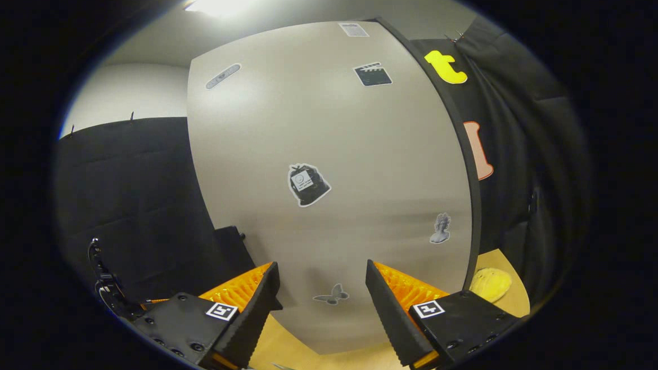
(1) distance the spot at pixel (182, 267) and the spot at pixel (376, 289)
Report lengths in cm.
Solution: 107.5 cm
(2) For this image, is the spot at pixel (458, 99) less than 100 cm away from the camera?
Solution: yes
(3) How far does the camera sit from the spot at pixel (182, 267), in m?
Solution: 0.631 m
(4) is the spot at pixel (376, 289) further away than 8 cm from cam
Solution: yes
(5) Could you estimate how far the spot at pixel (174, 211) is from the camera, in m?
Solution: 0.729 m
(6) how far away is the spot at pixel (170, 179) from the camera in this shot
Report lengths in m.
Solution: 0.758 m
